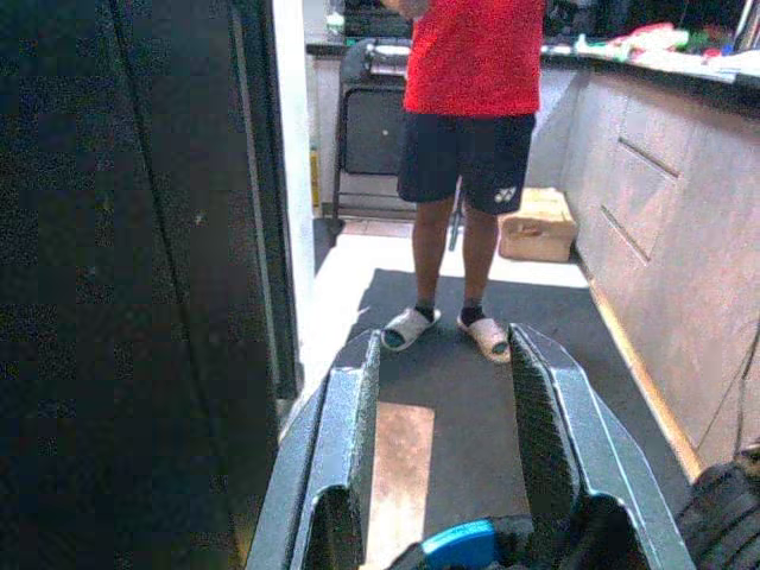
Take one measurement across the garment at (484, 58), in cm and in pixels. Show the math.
Actual size: about 29.5 cm
Edges: (410, 58), (539, 58)
Apparent size = 539 - 410 = 129 px
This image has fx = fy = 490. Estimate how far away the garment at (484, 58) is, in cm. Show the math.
Distance from the camera = focal length * actual size / apparent size = 490 * 29.5 / 129 = 112.1 cm
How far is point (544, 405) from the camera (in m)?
0.085
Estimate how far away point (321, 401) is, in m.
0.083
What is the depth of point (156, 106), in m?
0.234
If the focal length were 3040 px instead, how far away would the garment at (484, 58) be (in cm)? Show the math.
Distance from the camera = focal length * actual size / apparent size = 3040 * 29.5 / 129 = 695.2 cm
